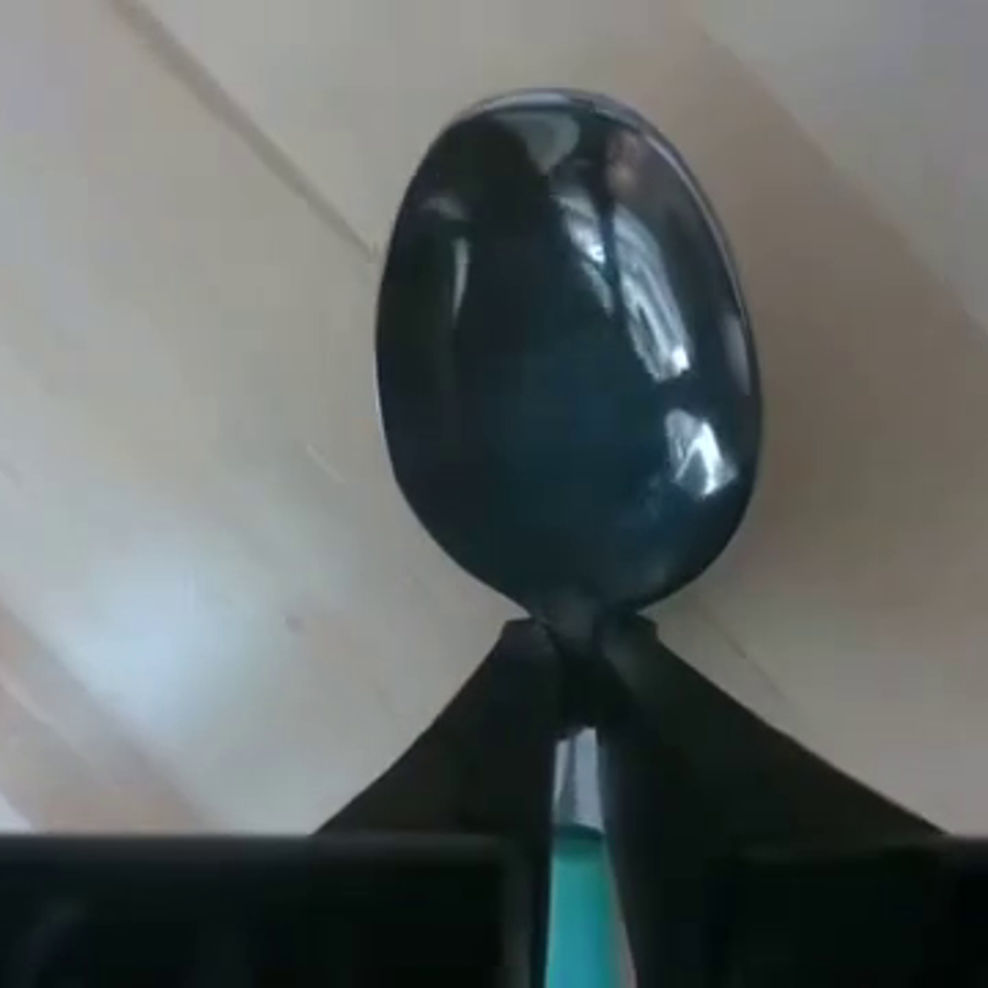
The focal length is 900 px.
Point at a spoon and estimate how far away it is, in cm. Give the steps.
Position in the image: (572, 410)
Endpoints: (379, 403), (750, 342)
Size in pixels = √((750 − 379)² + (403 − 342)²) = 376 px
Real size ≈ 4.2 cm
Distance = focal length × real size ÷ size in pixels = 900 × 4.2 ÷ 376 = 10.1 cm
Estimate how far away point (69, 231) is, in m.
0.121
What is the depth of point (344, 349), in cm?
11.3
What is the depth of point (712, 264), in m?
0.089
